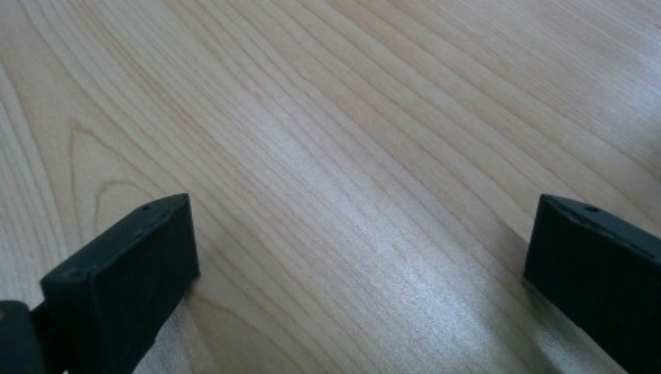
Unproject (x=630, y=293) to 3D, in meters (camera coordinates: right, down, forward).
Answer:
(0.054, 0.019, 0.060)

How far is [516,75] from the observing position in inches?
5.07

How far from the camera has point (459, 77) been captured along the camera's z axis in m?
0.128

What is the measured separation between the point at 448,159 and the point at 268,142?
0.198 feet

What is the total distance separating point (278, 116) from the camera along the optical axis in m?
0.121

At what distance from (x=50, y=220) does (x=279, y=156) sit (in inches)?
2.86

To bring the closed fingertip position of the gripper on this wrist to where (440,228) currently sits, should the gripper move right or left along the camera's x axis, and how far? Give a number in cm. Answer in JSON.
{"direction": "right", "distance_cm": 2.4}

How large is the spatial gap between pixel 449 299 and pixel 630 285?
4.1cm

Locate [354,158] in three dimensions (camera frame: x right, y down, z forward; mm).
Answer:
(8, -9, 113)

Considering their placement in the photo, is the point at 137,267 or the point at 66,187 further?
the point at 66,187

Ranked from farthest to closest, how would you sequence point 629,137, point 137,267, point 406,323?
point 629,137, point 406,323, point 137,267

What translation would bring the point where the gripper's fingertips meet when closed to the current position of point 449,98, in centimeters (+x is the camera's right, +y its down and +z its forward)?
(3.5, -3.9, 1.2)

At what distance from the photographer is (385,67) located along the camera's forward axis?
131mm

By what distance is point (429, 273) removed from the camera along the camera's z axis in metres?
0.096

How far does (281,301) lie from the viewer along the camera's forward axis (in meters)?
0.092

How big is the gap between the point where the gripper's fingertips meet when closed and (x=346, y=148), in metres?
0.020

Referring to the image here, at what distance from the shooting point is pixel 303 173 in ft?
0.361

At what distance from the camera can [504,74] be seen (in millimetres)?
129

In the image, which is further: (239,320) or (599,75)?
(599,75)

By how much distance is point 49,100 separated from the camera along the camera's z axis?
0.124 metres

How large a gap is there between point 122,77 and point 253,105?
54mm

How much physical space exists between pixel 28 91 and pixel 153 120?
5.2 centimetres

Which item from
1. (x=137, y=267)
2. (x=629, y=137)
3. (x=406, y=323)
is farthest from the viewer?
(x=629, y=137)

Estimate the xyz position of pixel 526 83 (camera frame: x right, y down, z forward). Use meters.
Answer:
(0.074, -0.039, 0.127)

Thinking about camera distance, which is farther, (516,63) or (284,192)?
(516,63)

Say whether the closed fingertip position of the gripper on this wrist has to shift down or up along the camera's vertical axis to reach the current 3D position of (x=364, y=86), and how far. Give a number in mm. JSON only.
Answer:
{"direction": "up", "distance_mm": 44}

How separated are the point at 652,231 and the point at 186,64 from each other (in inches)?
6.58
